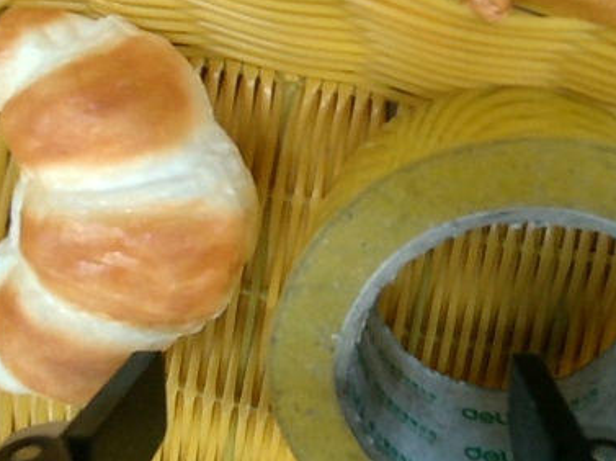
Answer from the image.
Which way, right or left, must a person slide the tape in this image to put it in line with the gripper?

left

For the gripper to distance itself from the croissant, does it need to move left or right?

right

